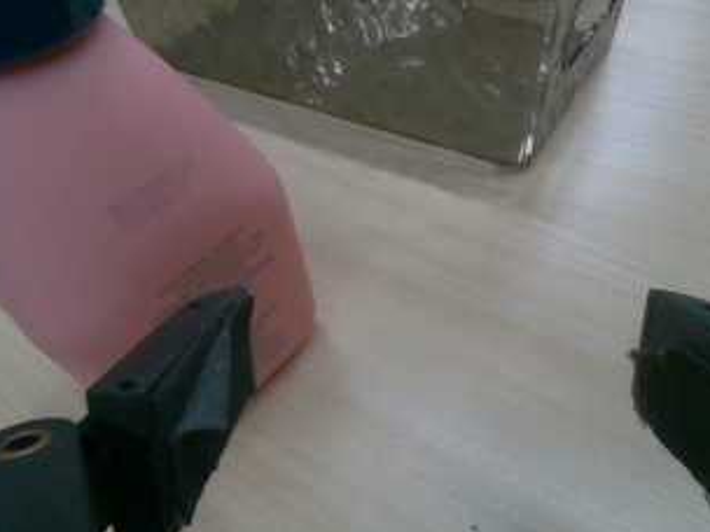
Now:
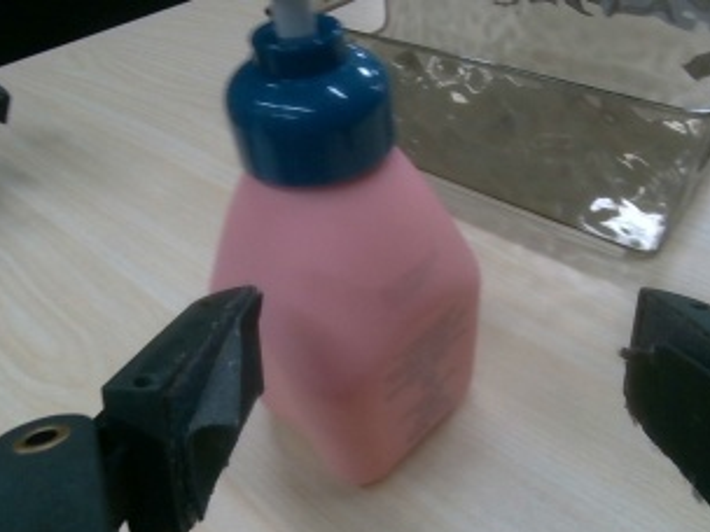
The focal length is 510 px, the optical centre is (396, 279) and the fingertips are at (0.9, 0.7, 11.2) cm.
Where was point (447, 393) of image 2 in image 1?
[274, 331]
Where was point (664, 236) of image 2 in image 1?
[535, 146]
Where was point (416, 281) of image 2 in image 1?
[167, 195]
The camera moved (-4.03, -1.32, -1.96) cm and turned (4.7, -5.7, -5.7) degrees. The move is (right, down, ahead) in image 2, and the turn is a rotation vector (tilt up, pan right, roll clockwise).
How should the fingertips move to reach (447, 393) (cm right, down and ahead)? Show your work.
In image 1: (274, 331)
Lens distortion: small
Without the rotation = (274, 331) rotated by (-4.7, 5.7, 5.7) degrees = (319, 362)
Parallax in x = 319 - 447 = -128 px
Pixels from centre = 319 - 396 = -77 px
Depth = (focal length * move right - pixels from centre * move ahead) / parallax = (510 * (-4.03) - (-77) * (-1.96)) / (-128) = (-2055.3 - 150.92) / (-128) = -2206.22 / (-128) = 17.2 cm
Right of the camera = (x - centre x) * depth / focal length = (447 - 396) * 17.2 / 510 = 1.7 cm
Down from the camera = (y - centre y) * depth / focal length = (393 - 279) * 17.2 / 510 = 3.8 cm
From the fingertips = (right, down, depth) - fingertips = (1.7, 3.8, 17.2) - (0.9, 0.7, 11.2) = (0.8, 3.1, 6.0) cm
Would the fingertips close on that exact spot? no
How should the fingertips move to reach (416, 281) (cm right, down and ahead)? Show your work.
In image 1: (167, 195)
Lens distortion: small
Without the rotation = (167, 195) rotated by (-4.7, 5.7, 5.7) degrees = (235, 221)
Parallax in x = 235 - 416 = -181 px
Pixels from centre = 235 - 396 = -161 px
Depth = (focal length * move right - pixels from centre * move ahead) / parallax = (510 * (-4.03) - (-161) * (-1.96)) / (-181) = (-2055.3 - 315.56) / (-181) = -2370.86 / (-181) = 13.1 cm
Right of the camera = (x - centre x) * depth / focal length = (416 - 396) * 13.1 / 510 = 0.5 cm
Down from the camera = (y - centre y) * depth / focal length = (281 - 279) * 13.1 / 510 = 0.1 cm
From the fingertips = (right, down, depth) - fingertips = (0.5, 0.1, 13.1) - (0.9, 0.7, 11.2) = (-0.4, -0.6, 1.9) cm
Would the fingertips close on that exact spot? no
